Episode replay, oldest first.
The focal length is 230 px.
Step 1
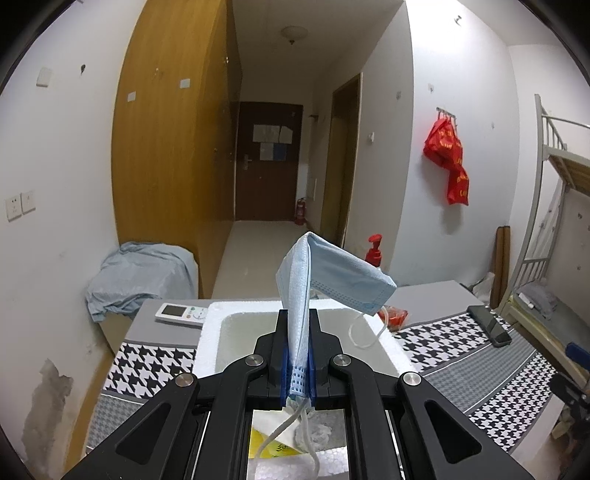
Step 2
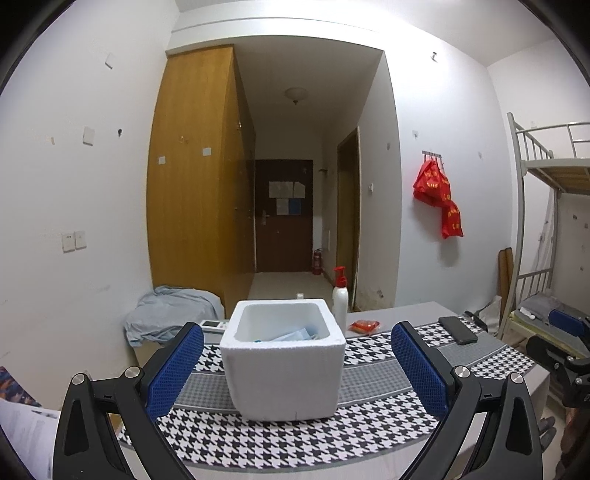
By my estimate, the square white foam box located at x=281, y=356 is 28.4 cm from the camera.
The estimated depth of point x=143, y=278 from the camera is 136.3 cm.
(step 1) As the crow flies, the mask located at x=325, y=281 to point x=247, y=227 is 345.2 cm.
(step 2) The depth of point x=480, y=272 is 165.8 cm.
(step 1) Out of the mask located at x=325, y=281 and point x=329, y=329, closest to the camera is the mask located at x=325, y=281.
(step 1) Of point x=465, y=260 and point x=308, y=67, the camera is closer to point x=465, y=260.
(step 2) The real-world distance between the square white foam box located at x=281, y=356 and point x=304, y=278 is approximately 354.2 cm.
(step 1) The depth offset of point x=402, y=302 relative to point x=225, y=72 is -93.2 cm.
